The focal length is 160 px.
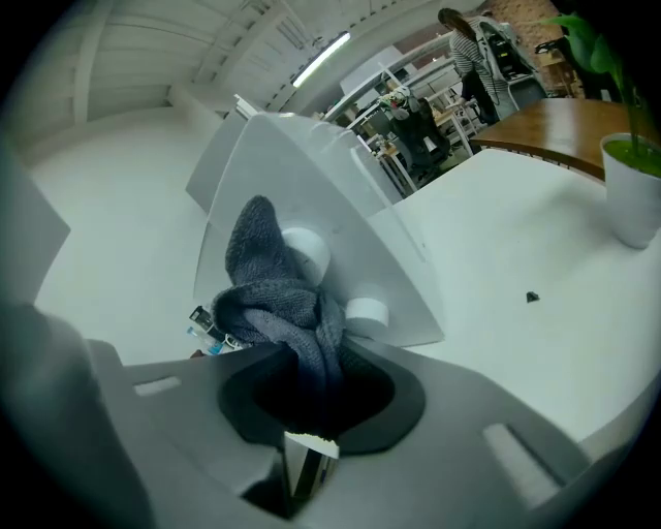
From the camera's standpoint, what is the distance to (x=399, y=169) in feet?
6.812

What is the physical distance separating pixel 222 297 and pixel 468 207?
40.5 cm

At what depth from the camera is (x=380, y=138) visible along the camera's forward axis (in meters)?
1.904

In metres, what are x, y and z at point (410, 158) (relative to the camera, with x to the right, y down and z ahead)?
(0.942, -1.164, 1.473)

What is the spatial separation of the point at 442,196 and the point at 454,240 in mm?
175

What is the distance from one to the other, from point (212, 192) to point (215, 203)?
2.572 feet

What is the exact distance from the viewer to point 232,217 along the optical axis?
10.8 cm

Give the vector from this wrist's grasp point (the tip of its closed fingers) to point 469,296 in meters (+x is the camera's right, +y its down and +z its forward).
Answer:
(0.184, -0.009, 0.047)

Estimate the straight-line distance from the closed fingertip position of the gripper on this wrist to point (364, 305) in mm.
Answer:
48

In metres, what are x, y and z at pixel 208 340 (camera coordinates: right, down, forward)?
(-0.526, 0.351, 0.541)

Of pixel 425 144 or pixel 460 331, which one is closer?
pixel 460 331

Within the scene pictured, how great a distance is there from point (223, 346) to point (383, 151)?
2.653 metres

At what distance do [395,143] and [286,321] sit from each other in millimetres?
2115

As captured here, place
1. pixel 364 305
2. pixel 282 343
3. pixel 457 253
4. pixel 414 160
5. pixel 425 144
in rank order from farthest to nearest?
pixel 414 160, pixel 425 144, pixel 457 253, pixel 364 305, pixel 282 343

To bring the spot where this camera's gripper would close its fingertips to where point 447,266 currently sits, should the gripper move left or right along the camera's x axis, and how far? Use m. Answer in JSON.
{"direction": "right", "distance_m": 0.191}

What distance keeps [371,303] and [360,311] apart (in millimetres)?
12

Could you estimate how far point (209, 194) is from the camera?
64.6 cm

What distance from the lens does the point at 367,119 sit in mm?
1878

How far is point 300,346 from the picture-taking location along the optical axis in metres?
0.077

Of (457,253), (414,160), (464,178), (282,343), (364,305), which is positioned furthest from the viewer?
(414,160)

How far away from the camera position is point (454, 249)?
8.40 inches

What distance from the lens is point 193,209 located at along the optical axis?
0.753 metres

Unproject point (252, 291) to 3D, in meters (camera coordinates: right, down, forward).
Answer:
(-0.044, 0.018, 0.084)

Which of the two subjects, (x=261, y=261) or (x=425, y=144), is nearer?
(x=261, y=261)

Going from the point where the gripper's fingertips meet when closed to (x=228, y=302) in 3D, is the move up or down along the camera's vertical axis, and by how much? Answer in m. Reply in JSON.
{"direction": "up", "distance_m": 0.027}

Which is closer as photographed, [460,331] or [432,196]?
[460,331]

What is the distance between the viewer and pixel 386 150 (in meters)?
1.829
